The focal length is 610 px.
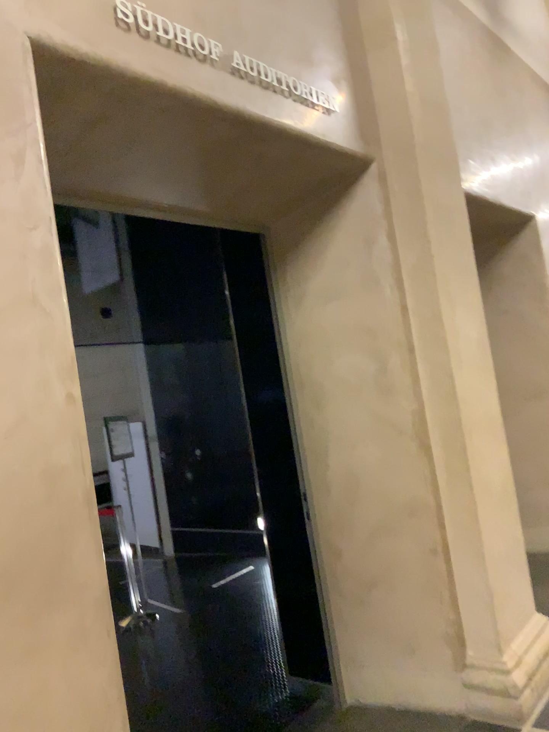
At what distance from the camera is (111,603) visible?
1.59m

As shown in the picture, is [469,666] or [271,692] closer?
[469,666]

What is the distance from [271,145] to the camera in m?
2.51

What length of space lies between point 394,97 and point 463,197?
102cm

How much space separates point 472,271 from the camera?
129 inches

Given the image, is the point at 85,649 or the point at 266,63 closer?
the point at 85,649

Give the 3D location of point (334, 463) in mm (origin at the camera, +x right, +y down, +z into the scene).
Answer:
(318, 545, 3145)

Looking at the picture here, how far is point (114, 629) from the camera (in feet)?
5.18

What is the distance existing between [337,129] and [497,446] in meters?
1.80

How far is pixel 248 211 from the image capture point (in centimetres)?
299

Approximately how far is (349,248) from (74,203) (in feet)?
4.47

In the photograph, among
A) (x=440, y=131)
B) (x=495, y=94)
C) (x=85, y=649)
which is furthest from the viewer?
(x=495, y=94)

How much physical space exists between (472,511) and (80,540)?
2.04 meters

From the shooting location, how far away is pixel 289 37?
2.61 m

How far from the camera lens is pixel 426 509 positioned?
2951 millimetres

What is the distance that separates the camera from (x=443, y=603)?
9.66ft

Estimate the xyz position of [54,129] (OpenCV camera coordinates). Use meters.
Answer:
(-0.71, -0.74, 1.96)

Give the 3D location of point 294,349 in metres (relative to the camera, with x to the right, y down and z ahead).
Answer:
(0.11, -0.05, 3.23)

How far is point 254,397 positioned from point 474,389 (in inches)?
46.1

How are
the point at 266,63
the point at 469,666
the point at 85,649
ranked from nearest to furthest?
the point at 85,649 < the point at 266,63 < the point at 469,666

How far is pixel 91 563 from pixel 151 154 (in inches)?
57.8

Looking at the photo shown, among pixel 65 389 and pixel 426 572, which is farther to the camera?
pixel 426 572

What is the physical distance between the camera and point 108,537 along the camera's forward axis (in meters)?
1.63
